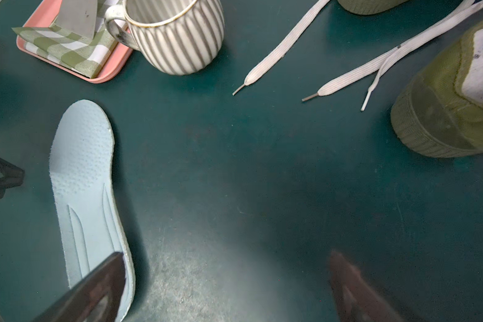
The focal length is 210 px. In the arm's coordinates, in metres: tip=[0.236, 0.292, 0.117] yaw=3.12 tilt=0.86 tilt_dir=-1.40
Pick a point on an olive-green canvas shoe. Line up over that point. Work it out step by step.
Olive-green canvas shoe: pixel (440, 110)
Where the gripper would land: (246, 250)
Error right in the image ≈ 0.146 m
Error up in the image ≈ 0.090 m
Image right, in the arm's axes = (cos(yaw), sin(yaw)) = (cos(3.12), sin(3.12)) = (-1.000, 0.022)
Image up, in the arm's axes = (-sin(yaw), cos(yaw)) = (-0.022, -1.000)
Move = error right × image right + error up × image up = 0.146 × (-1.000, 0.022) + 0.090 × (-0.022, -1.000) = (-0.148, -0.087) m
Target = tip + move = (0.236, 0.292) + (-0.148, -0.087) = (0.088, 0.205) m
Length of the move = √((-0.148)² + (-0.087)²) = 0.172 m
Lined up already (within 0.02 m)? 0.172 ≥ 0.02, so no
